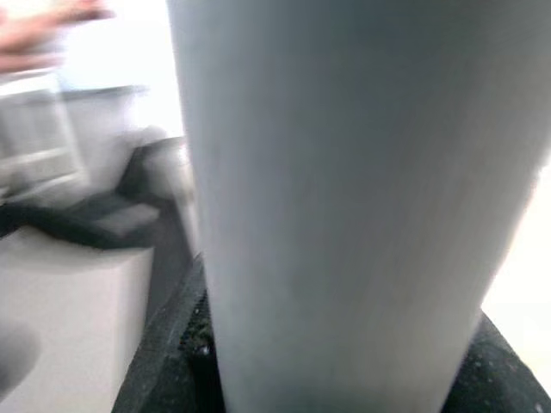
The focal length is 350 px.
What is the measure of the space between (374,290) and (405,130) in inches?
0.90

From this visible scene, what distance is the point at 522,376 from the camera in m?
0.060

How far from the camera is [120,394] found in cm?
5.8

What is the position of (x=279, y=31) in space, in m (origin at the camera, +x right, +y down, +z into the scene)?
(0.000, -0.019, 0.039)

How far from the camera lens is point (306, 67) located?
0.040 m

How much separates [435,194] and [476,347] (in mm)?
36

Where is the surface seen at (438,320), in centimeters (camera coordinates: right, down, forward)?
(2.6, 1.8, 5.4)

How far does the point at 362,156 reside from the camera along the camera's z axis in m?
0.042

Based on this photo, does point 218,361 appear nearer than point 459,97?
No

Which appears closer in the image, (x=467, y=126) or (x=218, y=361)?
(x=467, y=126)

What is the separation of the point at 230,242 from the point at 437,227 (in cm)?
3.0

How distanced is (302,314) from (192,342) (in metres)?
0.021

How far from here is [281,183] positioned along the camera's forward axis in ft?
0.154

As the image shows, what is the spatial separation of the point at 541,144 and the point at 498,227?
1.2 centimetres

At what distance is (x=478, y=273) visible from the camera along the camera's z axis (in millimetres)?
52

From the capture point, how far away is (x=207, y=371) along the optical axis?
60mm

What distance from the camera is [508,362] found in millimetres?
61

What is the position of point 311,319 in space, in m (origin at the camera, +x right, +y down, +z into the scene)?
(0.006, 0.018, 0.054)

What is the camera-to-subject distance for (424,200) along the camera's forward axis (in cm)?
4.4
